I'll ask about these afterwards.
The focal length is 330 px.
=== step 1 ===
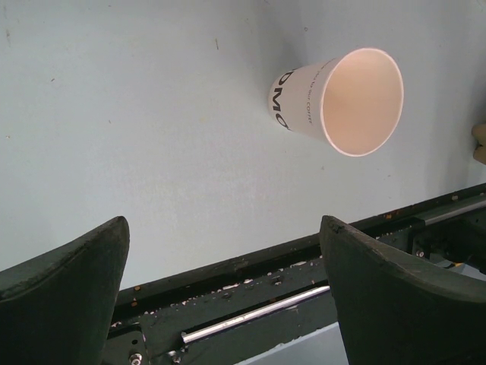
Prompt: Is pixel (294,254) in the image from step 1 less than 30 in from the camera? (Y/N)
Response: Y.

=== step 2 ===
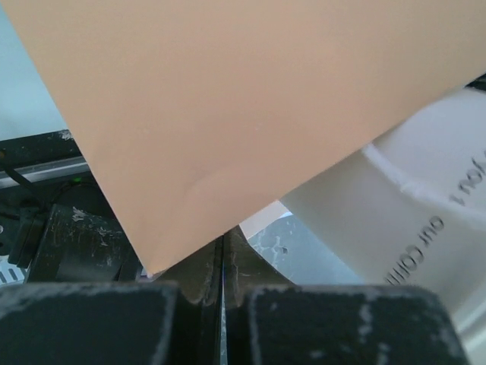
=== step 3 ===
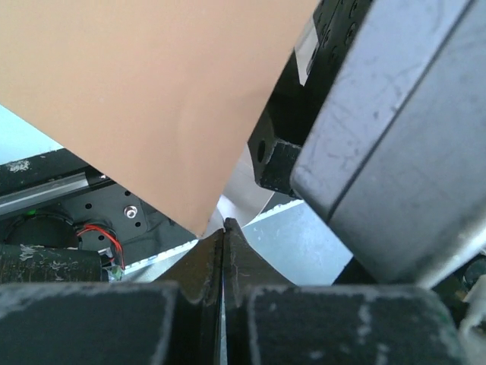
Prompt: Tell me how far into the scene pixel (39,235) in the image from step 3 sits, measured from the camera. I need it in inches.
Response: Around 10.6 in.

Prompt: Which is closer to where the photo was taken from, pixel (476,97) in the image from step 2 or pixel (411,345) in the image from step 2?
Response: Pixel (411,345) in the image from step 2.

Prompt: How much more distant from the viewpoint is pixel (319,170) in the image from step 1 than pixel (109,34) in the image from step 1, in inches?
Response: Around 5.3 in.

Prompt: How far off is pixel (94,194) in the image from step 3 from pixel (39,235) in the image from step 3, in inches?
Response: Around 2.7 in.

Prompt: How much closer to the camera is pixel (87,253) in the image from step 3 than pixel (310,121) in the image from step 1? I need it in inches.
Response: 1.9 in.

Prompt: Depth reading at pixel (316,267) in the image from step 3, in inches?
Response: Around 21.4 in.

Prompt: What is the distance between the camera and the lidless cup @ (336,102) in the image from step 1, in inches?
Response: Around 13.8 in.

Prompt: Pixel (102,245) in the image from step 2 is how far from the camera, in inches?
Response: Around 8.8 in.

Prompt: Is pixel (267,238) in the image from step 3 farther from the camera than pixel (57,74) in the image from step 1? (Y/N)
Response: Y.

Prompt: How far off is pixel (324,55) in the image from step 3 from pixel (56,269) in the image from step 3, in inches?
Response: Around 8.2 in.

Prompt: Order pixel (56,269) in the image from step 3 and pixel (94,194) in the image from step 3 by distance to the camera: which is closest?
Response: Pixel (56,269) in the image from step 3.

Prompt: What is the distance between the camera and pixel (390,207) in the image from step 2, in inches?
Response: Around 4.0 in.

